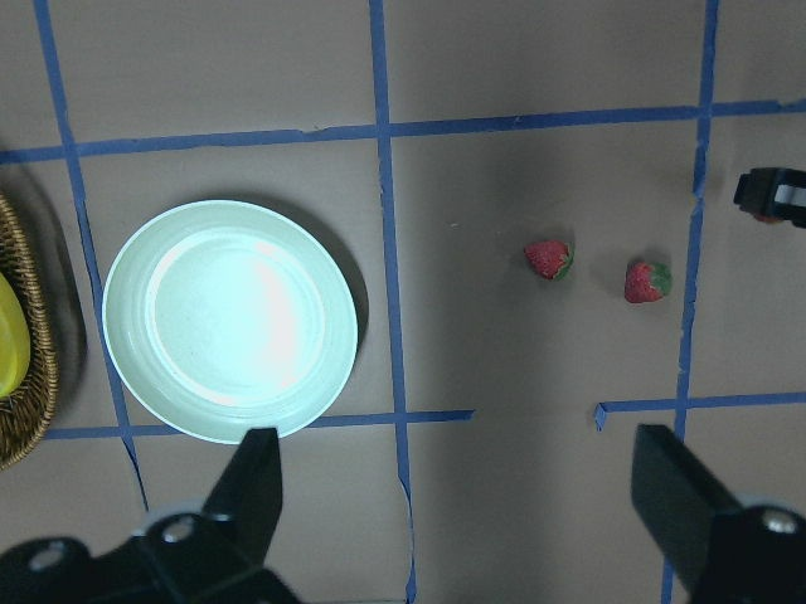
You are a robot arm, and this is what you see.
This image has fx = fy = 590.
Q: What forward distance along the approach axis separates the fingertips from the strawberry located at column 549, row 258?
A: about 288 mm
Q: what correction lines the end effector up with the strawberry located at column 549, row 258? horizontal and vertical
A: right 83 mm, then up 11 mm
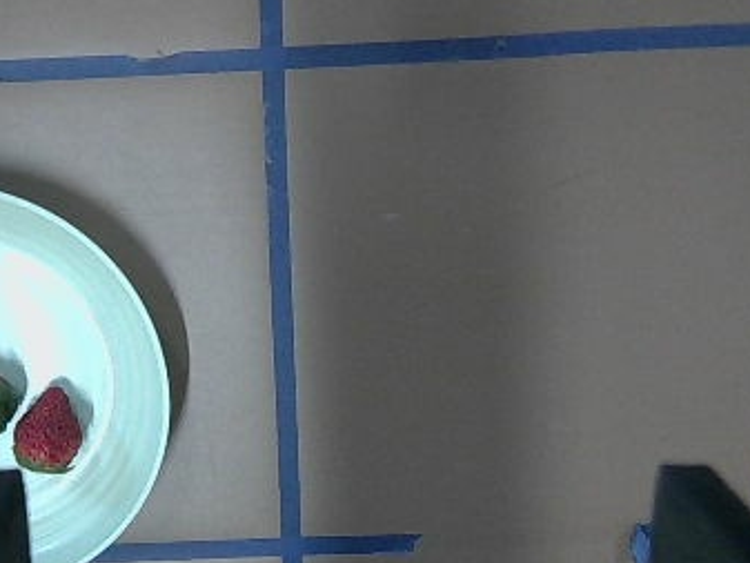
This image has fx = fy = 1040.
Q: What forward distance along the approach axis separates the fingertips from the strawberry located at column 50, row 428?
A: about 293 mm
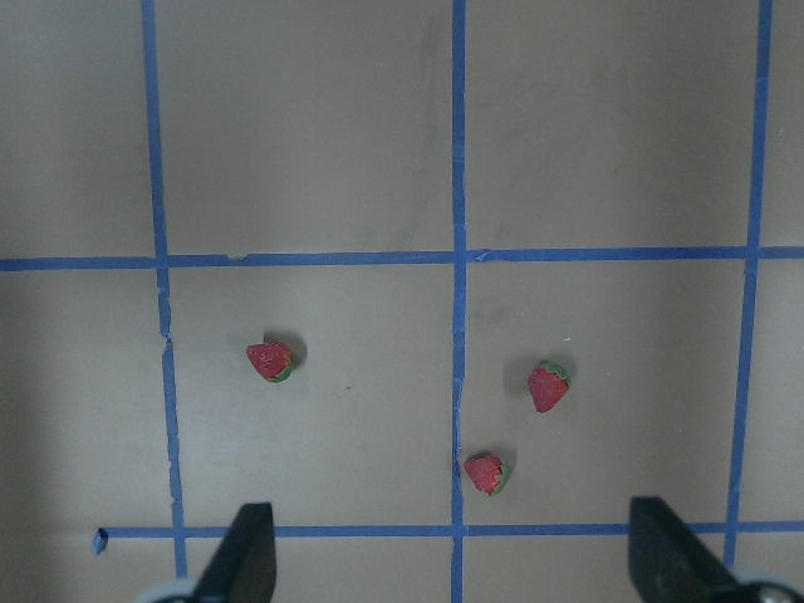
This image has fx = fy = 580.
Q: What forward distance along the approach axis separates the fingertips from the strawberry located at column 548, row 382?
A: about 300 mm
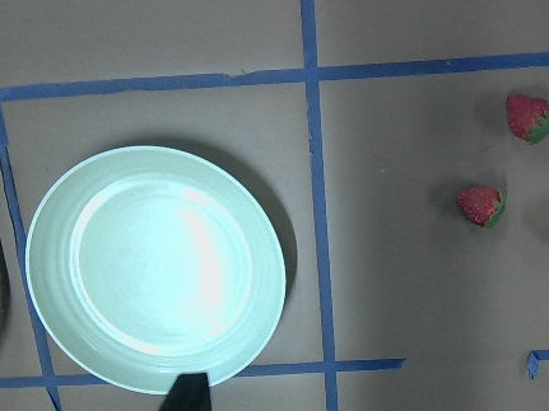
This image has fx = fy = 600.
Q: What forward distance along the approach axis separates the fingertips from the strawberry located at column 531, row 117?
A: about 280 mm
